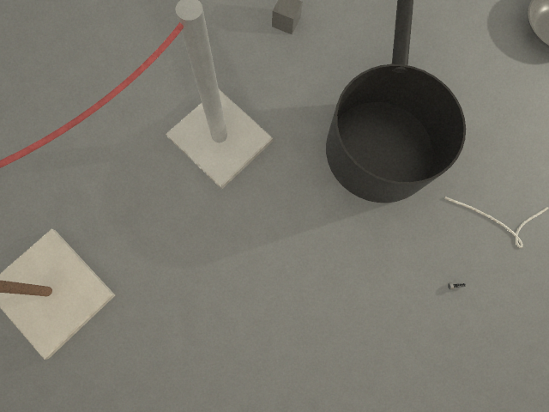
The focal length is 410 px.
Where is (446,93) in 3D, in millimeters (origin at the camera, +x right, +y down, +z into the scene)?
(230, -150, 545)

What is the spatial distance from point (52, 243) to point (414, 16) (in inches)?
26.05

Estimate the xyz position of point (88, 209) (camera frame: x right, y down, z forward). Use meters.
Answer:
(-0.265, 0.004, 0.580)

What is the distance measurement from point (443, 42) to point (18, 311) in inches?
29.33

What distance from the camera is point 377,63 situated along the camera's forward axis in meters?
0.656

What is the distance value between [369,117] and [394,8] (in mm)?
212

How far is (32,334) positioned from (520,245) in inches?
26.52

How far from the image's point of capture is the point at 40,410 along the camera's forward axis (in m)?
0.512

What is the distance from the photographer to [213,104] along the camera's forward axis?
0.489 metres

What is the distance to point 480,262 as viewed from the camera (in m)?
0.577

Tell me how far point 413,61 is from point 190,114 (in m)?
0.367

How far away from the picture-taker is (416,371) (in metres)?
0.537

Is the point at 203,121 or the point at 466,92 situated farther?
the point at 466,92

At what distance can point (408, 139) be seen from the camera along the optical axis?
0.618 metres

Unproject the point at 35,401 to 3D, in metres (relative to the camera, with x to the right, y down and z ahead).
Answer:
(-0.302, 0.247, 0.514)

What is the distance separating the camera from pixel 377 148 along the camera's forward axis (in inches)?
24.13

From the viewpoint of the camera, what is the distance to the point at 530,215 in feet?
1.958

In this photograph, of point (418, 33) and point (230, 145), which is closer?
point (230, 145)

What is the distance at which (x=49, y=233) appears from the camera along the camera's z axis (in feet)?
1.820

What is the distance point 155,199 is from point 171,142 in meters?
0.091
